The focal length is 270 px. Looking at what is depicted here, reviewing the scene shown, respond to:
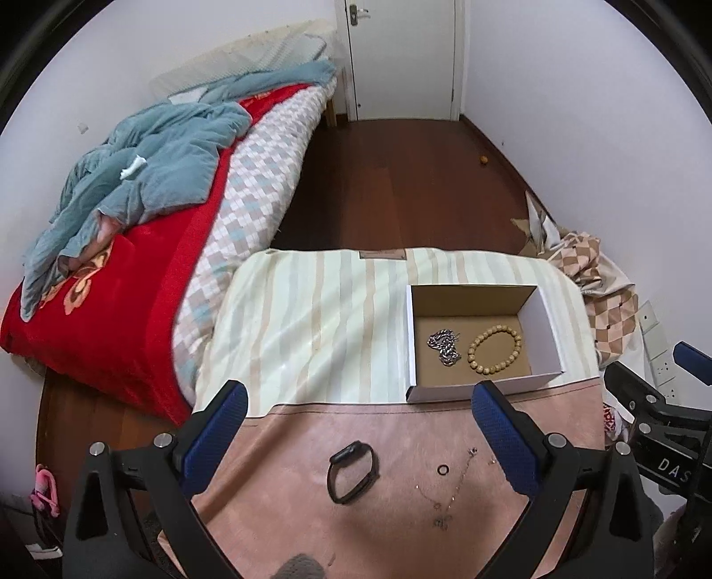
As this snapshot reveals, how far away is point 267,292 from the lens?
398 mm

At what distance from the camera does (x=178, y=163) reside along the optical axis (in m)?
0.480

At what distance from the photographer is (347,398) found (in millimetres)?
309

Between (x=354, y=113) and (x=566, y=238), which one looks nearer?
(x=566, y=238)

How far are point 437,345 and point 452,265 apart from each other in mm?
138

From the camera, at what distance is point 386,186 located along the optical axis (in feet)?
4.194

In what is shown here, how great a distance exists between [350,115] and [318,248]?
150.7 centimetres

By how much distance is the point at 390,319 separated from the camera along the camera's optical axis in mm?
356

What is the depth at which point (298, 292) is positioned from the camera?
15.53 inches

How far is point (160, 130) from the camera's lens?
0.604 metres

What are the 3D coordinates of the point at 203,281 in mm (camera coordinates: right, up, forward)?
(-250, 33, 387)

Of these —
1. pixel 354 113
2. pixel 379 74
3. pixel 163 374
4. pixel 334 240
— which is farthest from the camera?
pixel 354 113

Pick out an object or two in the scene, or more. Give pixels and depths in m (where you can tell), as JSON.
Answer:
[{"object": "white door", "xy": [401, 58]}, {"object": "open cardboard box", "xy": [543, 321], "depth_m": 0.278}, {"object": "silver chain", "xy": [444, 345]}, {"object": "thin necklace", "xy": [452, 498]}, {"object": "bed", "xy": [147, 250], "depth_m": 0.413}, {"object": "black watch band", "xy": [353, 471]}]

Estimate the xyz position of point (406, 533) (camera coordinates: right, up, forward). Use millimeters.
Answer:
(52, -251, 214)

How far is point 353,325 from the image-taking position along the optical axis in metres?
0.339

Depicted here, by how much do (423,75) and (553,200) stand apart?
1429 millimetres

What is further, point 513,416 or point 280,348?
point 280,348

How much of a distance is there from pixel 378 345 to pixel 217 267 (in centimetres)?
29.5
